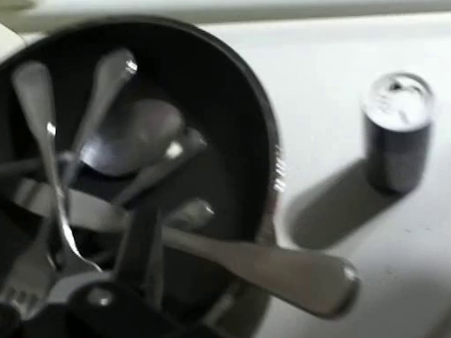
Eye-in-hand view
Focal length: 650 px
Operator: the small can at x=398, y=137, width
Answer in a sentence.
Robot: A grasp on the small can at x=398, y=137 requires a jaw opening of about 0.035 m.
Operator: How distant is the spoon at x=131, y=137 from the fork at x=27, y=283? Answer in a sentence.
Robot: The 3D distance between the fork at x=27, y=283 and the spoon at x=131, y=137 comes to 0.091 m.
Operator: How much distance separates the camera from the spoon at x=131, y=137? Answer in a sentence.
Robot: From where the picture was taken, the spoon at x=131, y=137 is about 0.344 m away.
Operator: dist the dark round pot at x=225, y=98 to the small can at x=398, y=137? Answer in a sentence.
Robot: The straight-line distance between the dark round pot at x=225, y=98 and the small can at x=398, y=137 is 0.097 m.
